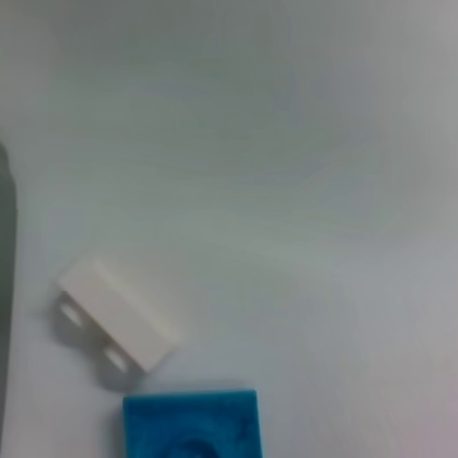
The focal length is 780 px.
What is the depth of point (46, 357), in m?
0.20
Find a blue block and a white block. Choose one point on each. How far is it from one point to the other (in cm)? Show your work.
Blue block: pixel (193, 443), depth ≈ 18.4 cm
White block: pixel (138, 332), depth ≈ 18.4 cm
Gap across the image ≈ 2.9 cm
Depth gap = 18.4 - 18.4 = 0.0 cm
Distance = sqrt(gap across the image^2 + depth gap^2) = sqrt(2.9^2 + 0.0^2) = 2.9 cm
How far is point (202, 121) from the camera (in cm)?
20.3
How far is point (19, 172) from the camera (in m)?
0.21
